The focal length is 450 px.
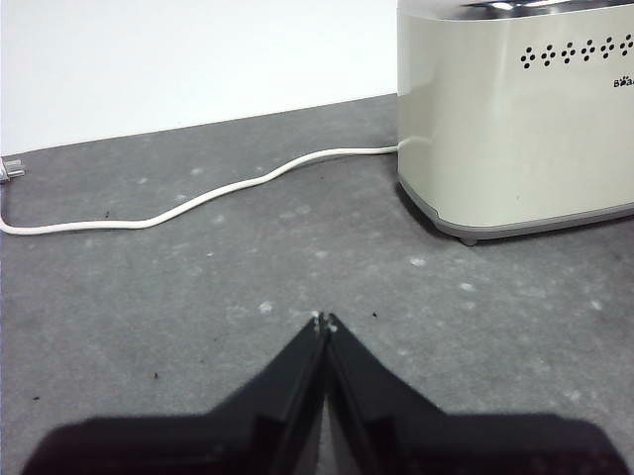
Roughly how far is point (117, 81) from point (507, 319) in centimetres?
62.8

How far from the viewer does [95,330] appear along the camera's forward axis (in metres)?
0.32

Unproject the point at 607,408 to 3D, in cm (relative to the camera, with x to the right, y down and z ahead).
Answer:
(14.6, 8.8, 23.3)

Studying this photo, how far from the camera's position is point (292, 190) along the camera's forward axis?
0.49 m

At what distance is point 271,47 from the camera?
2.293 feet

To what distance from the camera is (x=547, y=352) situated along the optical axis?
0.27 m

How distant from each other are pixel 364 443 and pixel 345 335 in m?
0.04

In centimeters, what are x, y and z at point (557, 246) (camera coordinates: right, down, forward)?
(18.3, 0.7, 35.6)

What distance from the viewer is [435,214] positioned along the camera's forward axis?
366 millimetres

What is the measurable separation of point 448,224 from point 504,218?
42 mm

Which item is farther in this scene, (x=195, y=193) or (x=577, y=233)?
(x=195, y=193)

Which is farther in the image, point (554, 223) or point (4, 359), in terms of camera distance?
point (554, 223)

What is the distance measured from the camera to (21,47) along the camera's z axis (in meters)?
0.61

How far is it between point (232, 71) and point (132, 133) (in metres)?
0.18

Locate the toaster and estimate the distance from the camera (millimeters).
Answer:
[515,119], 301 millimeters

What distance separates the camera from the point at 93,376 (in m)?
0.28

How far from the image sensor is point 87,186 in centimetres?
54.4

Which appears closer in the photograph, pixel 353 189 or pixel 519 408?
pixel 519 408
